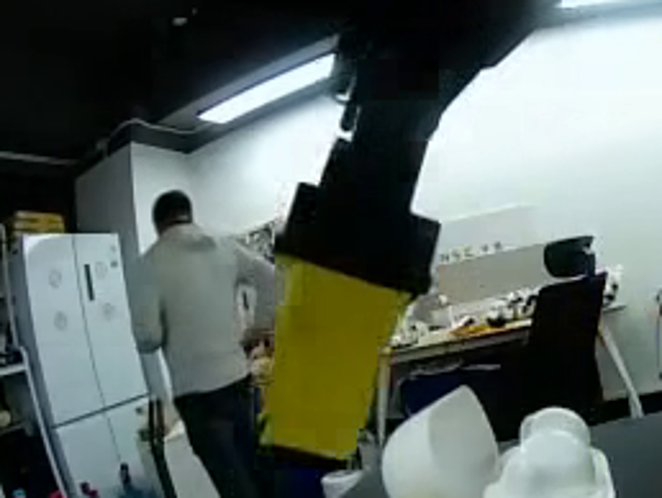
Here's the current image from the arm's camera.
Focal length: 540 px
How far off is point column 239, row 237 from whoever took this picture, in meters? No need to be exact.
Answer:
around 3.99 m
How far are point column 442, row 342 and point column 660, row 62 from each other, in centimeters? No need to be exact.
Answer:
around 211 cm
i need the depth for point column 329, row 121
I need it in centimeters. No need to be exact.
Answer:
around 373 cm
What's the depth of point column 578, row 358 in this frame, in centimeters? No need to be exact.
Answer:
around 186 cm
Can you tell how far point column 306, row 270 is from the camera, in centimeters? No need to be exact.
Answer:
around 10 cm
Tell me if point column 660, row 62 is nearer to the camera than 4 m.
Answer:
yes
